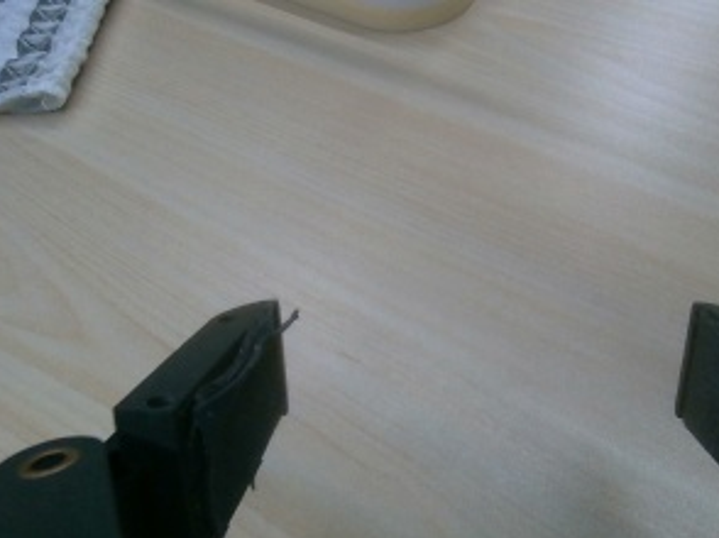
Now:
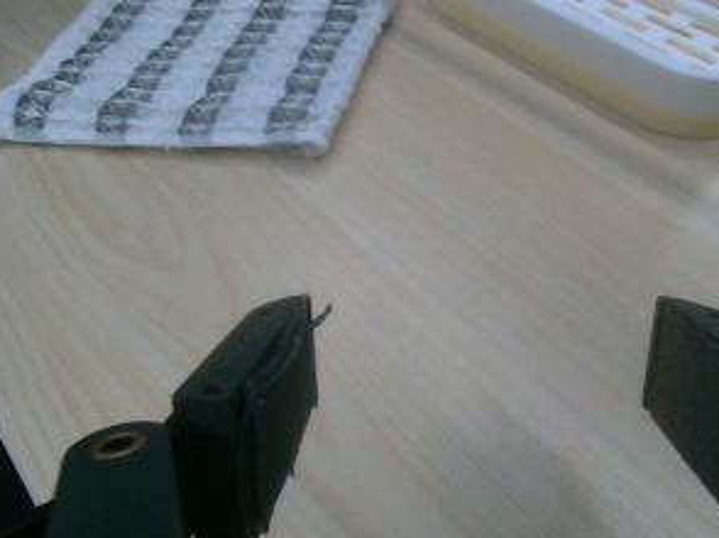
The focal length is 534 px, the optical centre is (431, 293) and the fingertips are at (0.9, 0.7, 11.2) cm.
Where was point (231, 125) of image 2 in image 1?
out of view
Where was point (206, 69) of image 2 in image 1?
out of view
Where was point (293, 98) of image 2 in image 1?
[25, 57]
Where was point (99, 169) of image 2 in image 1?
out of view
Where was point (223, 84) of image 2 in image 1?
out of view
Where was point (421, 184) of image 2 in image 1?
[164, 113]
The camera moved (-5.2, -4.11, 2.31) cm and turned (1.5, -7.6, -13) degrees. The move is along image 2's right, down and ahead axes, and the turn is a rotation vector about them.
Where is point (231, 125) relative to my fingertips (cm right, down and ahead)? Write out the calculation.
Match in image 1: out of view, so can't triangulate
Depth by eye ≈ 19.6 cm
Right of the camera = (x − centre x) × depth / focal length = (231 − 431) × 19.6 / 534 = -7.3 cm
Down from the camera = (y − centre y) × depth / focal length = (125 − 293) × 19.6 / 534 = -6.2 cm
From the fingertips = (right, down, depth) − fingertips = (-7.3, -6.2, 19.6) − (0.9, 0.7, 11.2) = (-8.2, -6.9, 8.4) cm
Between the fingers? no
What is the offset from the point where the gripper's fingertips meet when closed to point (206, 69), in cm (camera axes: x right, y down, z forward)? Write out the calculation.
Match in image 1: out of view, so can't triangulate
Depth by eye ≈ 21.5 cm
Right of the camera ≈ -9.2 cm
Down from the camera ≈ -9.1 cm
From the fingertips = (right, down, depth) − fingertips = (-9.2, -9.1, 21.5) − (0.9, 0.7, 11.2) = (-10.1, -9.8, 10.3) cm
Between the fingers? no
